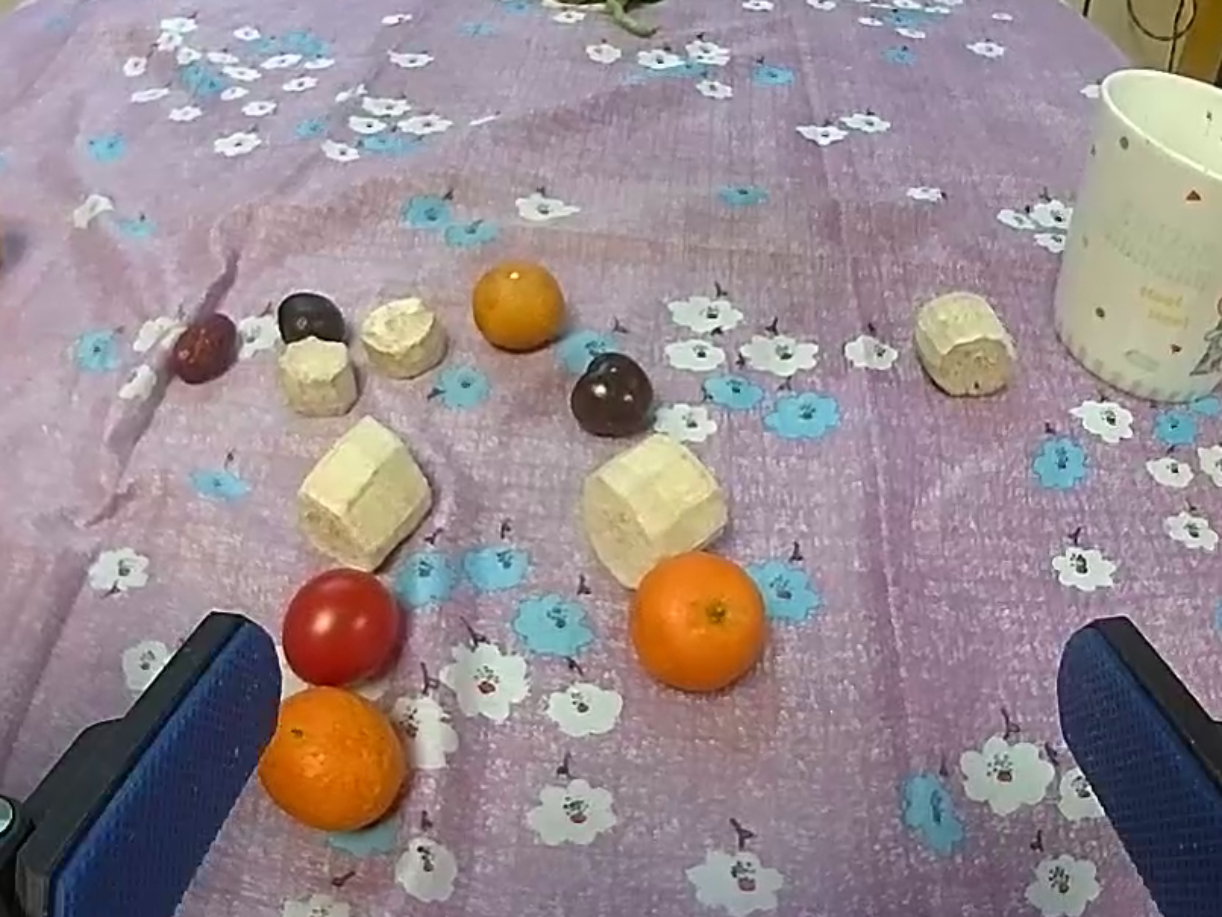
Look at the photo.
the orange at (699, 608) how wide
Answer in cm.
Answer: I'd estimate 3 centimetres.
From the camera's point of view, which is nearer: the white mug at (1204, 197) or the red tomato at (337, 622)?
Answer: That's the red tomato.
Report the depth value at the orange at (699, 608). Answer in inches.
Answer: The depth is 9 inches.
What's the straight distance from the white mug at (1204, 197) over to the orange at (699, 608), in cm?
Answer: That's roughly 21 centimetres.
